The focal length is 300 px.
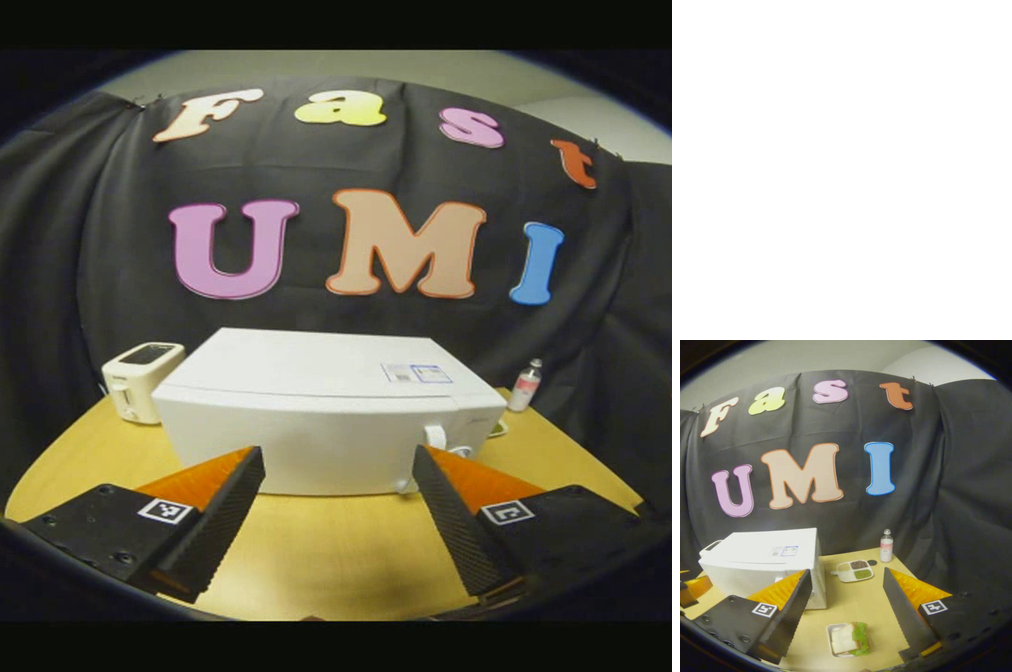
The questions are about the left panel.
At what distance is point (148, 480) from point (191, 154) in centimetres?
80.5

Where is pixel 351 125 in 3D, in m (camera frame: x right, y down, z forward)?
(0.034, -0.567, 0.539)

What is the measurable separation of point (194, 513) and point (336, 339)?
0.426 metres

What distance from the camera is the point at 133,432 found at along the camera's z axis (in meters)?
0.504

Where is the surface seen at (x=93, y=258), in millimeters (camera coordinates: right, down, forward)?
(-659, -244, 586)

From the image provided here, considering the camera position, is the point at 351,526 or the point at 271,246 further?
the point at 271,246

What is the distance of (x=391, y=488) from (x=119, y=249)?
859 mm

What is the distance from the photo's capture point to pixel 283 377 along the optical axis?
0.341 meters

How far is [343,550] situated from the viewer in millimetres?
296

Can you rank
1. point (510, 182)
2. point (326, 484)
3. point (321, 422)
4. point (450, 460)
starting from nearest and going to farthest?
1. point (450, 460)
2. point (321, 422)
3. point (326, 484)
4. point (510, 182)

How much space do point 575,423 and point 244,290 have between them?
1219mm

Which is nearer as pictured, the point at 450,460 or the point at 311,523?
the point at 450,460

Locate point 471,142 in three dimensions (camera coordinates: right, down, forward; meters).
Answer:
(0.314, -0.517, 0.503)

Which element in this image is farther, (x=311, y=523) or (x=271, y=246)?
(x=271, y=246)

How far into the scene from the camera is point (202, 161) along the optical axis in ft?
1.808

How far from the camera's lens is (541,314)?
0.685m

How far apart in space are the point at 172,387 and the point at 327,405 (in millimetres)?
174

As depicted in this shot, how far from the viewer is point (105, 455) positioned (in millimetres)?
404

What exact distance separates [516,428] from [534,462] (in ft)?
0.474

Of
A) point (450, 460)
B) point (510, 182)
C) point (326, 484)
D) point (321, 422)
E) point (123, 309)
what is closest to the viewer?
point (450, 460)

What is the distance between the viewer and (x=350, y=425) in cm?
30.1

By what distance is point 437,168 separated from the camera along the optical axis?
551 millimetres

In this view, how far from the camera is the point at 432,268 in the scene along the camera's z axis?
645 mm
